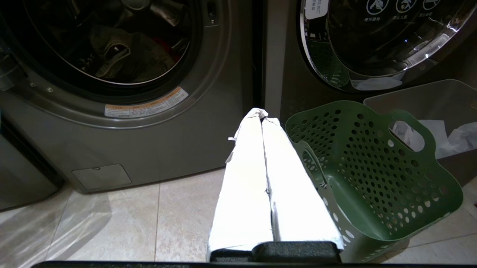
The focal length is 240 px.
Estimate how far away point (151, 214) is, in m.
0.834
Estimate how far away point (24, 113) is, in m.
0.624
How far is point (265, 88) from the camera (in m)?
0.746
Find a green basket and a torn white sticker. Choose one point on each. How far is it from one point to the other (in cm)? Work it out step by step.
Green basket: at (389, 192), depth ≈ 68.3 cm
Torn white sticker: at (151, 108), depth ≈ 72.3 cm
Difference in the image plane ≈ 73.2 cm
Depth difference = 72.3 − 68.3 = 4.0 cm
Total distance = √(difference in the image plane² + depth difference²) = √(73.2² + 4.0²) = 73.3 cm
